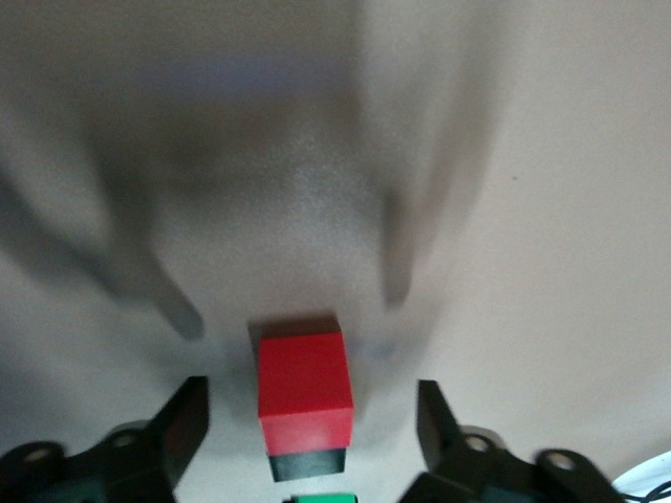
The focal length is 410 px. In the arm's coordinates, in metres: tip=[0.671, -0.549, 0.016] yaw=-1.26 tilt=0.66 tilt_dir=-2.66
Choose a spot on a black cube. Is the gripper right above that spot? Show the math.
Black cube: at (310, 461)
Spot straight below the gripper: (313, 409)
Error right in the picture ≈ -0.004 m
Error up in the picture ≈ -0.012 m
Picture right, in the arm's axes = (cos(yaw), sin(yaw)) = (cos(-1.26), sin(-1.26)) = (0.306, -0.952)
Picture up, in the arm's axes = (-sin(yaw), cos(yaw)) = (0.952, 0.306)
Move = error right · picture right + error up · picture up = -0.004 · (0.306, -0.952) + (-0.012) · (0.952, 0.306) = (-0.013, 0.000) m
Goal = tip + move = (0.671, -0.549) + (-0.013, 0.000) = (0.658, -0.549) m
Length of the move = √((-0.013)² + 0.000²) = 0.013 m
Lined up (within 0.02 m)? 0.013 < 0.02, so yes
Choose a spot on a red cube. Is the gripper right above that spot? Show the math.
Red cube: at (302, 390)
Spot straight below the gripper: (313, 409)
Error right in the picture ≈ -0.003 m
Error up in the picture ≈ 0.026 m
Picture right, in the arm's axes = (cos(yaw), sin(yaw)) = (cos(-1.26), sin(-1.26)) = (0.306, -0.952)
Picture up, in the arm's axes = (-sin(yaw), cos(yaw)) = (0.952, 0.306)
Move = error right · picture right + error up · picture up = -0.003 · (0.306, -0.952) + 0.026 · (0.952, 0.306) = (0.024, 0.011) m
Goal = tip + move = (0.671, -0.549) + (0.024, 0.011) = (0.695, -0.538) m
Length of the move = √(0.024² + 0.011²) = 0.026 m
Lined up (within 0.02 m)? 0.026 ≥ 0.02, so no
